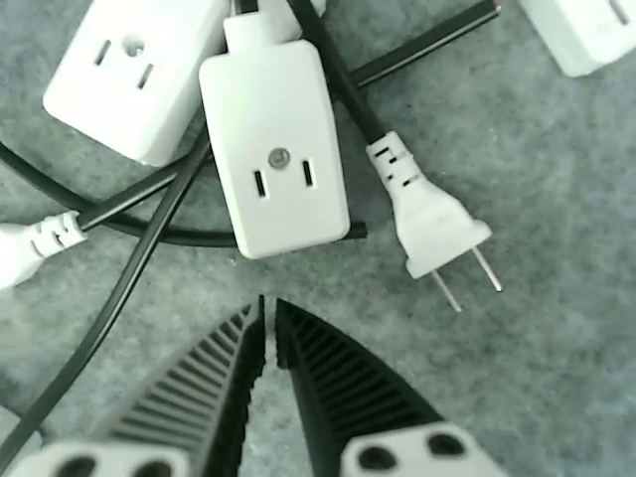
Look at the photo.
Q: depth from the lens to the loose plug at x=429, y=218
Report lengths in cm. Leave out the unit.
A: 12.1
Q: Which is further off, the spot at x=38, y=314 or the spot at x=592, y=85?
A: spot at x=38, y=314
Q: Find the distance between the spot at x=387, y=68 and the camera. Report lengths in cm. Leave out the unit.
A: 12.1
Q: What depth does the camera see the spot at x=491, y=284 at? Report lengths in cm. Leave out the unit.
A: 13.4
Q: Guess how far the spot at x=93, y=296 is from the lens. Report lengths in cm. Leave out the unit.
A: 14.4
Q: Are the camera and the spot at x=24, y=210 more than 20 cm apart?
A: No.
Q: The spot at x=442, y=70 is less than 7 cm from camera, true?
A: No.
